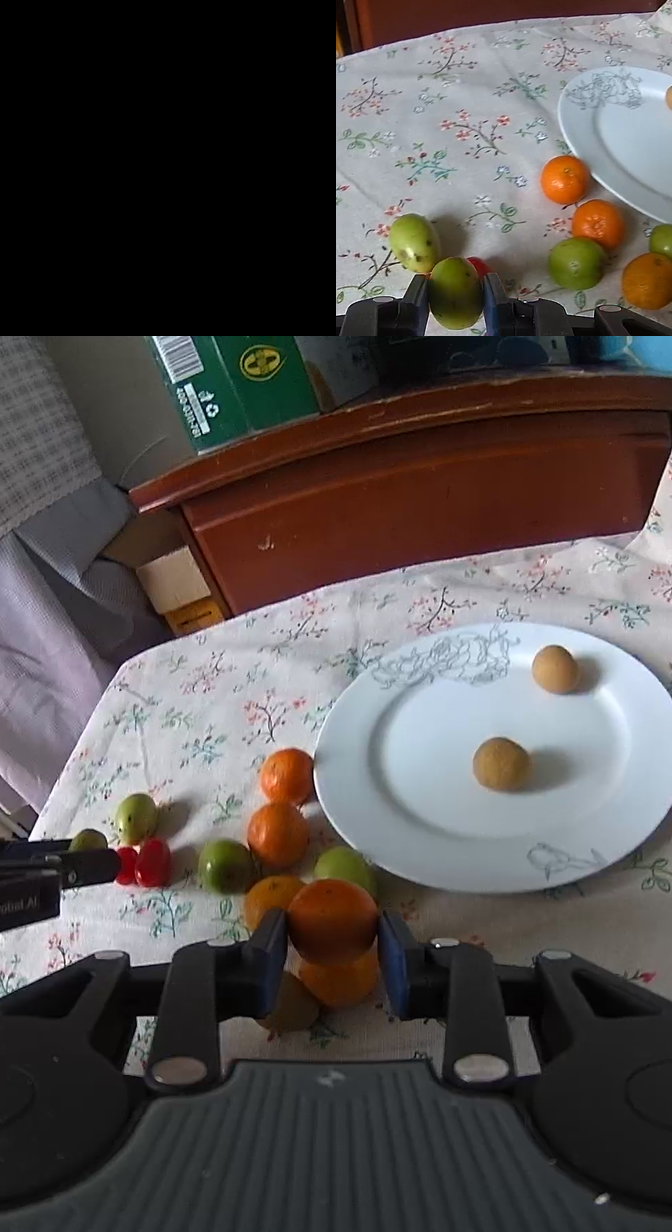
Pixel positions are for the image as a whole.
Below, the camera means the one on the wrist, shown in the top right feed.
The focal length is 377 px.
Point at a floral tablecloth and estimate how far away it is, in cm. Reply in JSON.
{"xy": [368, 127], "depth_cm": 29.8}
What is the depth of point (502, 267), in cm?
21.5
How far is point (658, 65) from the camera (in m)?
0.364
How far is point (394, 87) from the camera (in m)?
0.334
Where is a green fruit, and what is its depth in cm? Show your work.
Pixel: (456, 292)
Edges: (453, 257), (458, 329)
Apparent size = √((458 − 453)² + (329 − 257)²) = 72 px
Real size ≈ 2.9 cm
Distance from the camera = focal length × real size ÷ apparent size = 377 × 2.9 ÷ 72 = 15.2 cm
